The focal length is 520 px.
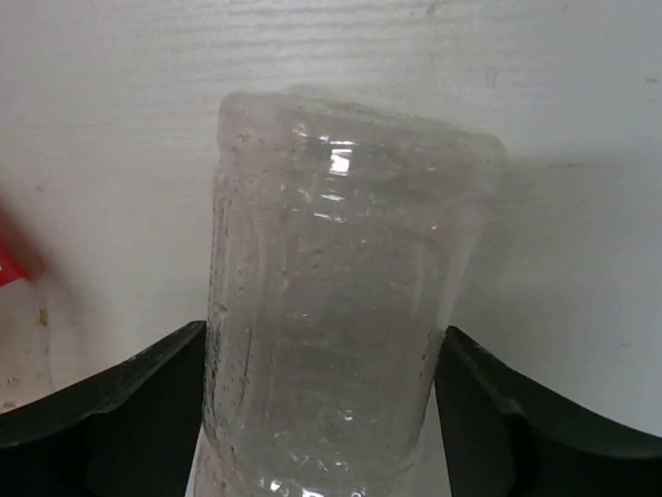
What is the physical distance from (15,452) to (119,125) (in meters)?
0.12

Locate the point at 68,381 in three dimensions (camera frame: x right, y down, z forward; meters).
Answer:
(-0.096, 0.049, 0.189)

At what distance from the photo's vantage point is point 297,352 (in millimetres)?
155

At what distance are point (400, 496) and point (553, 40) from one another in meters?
0.15

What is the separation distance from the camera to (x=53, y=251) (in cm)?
17.6

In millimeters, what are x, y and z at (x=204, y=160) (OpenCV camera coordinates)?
(-38, -26, 160)

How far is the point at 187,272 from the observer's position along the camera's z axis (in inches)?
6.73

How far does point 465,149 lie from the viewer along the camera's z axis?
14.7cm

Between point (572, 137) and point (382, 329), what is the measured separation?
7.5cm

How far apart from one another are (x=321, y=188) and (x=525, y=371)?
88 millimetres

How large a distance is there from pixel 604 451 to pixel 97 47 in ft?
0.53

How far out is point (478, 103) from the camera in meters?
0.14

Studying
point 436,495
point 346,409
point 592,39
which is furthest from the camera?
point 436,495

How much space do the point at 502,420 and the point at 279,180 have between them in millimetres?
88

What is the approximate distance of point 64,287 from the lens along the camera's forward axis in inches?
7.04

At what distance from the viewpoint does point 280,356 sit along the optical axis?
156 millimetres

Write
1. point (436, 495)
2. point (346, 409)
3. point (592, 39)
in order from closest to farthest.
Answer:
point (592, 39)
point (346, 409)
point (436, 495)

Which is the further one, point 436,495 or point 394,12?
point 436,495

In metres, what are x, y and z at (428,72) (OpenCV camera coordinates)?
(0.027, -0.048, 0.145)

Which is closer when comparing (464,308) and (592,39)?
(592,39)

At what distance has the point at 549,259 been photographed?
0.15m

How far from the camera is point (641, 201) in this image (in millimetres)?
146

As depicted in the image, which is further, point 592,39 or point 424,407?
point 424,407
